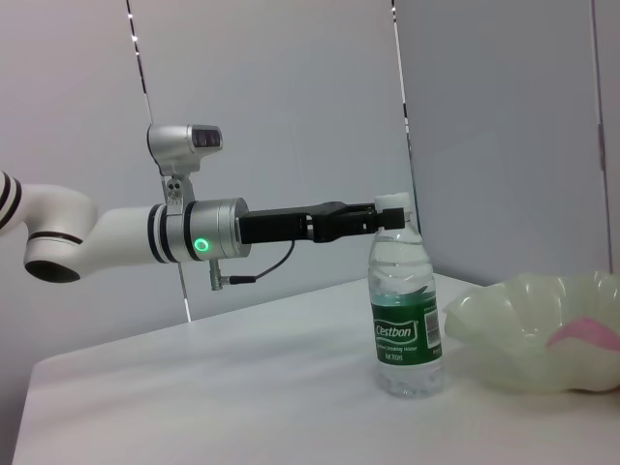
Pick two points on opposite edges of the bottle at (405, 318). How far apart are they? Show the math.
Real size ~ 17.9 cm
Edge pixels: (393, 195), (413, 396)
Apparent size = sqrt((413 - 393)**2 + (396 - 195)**2) = 202 px
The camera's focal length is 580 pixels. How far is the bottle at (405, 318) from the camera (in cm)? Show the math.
Depth = focal length * real size / apparent size = 580 * 17.9 / 202 = 51.4 cm
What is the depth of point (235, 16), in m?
0.88
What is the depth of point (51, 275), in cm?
58.0
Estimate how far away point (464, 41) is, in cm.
79.5
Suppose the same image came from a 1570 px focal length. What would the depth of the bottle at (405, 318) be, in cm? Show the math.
Depth = focal length * real size / apparent size = 1570 * 17.9 / 202 = 139.1 cm
